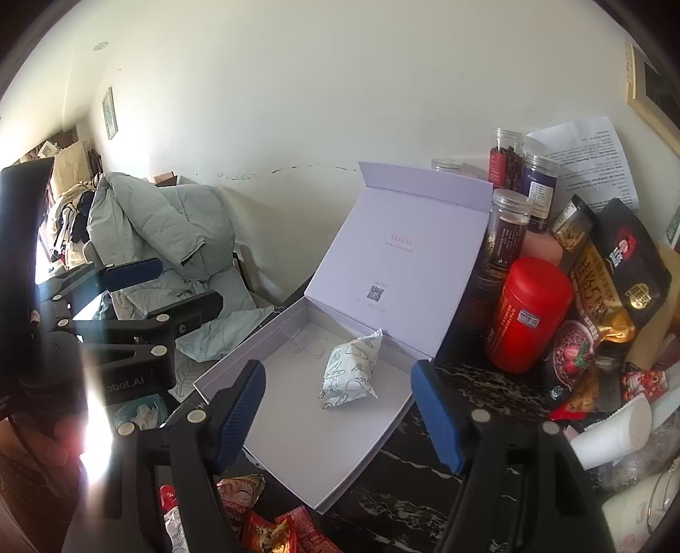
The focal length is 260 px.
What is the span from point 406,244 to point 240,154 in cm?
60.3

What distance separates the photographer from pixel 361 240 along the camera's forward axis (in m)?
0.405

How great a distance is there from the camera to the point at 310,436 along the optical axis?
0.956 ft

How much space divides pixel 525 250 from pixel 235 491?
472mm

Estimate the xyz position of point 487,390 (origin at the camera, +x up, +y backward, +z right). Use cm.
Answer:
(-13.7, -31.2, 21.5)

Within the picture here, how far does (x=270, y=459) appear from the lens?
26.8 cm

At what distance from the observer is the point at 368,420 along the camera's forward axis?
0.991 feet

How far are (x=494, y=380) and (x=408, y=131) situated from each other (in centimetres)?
46.0

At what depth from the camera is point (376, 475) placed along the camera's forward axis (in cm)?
24.7

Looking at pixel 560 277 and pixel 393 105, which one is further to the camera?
pixel 393 105

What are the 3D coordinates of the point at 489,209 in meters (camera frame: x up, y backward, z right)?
(0.123, -0.321, 0.221)

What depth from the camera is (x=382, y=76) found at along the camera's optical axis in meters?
0.364

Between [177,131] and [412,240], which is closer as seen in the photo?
[412,240]

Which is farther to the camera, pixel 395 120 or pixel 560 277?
pixel 395 120

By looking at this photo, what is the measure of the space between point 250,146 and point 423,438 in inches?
30.81

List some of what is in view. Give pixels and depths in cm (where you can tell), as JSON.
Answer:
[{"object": "black oat bag", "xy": [616, 272]}, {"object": "red canister", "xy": [529, 314], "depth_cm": 25.8}, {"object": "open lilac gift box", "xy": [298, 464], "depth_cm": 26.3}, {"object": "white patterned snack packet", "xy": [351, 370], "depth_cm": 29.9}]

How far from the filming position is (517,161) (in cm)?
30.1

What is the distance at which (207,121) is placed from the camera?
647mm
